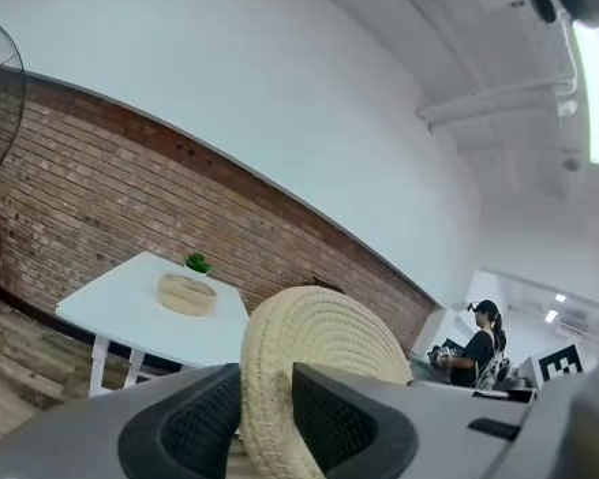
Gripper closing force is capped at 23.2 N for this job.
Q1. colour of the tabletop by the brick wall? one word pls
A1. White

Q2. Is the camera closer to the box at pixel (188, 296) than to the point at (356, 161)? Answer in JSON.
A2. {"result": true}

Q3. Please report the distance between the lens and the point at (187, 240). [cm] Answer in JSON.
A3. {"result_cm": 108.4}

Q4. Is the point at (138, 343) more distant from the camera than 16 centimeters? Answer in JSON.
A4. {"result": true}

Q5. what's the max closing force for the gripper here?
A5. 23.2 N

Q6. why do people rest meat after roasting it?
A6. So it keeps its juices

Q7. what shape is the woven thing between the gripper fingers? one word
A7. Round

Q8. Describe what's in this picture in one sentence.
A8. A gripper with black fingers is at a round woven item, with a table holding a tan container and a small plant by a brick wall, and a person in a cap in the background.

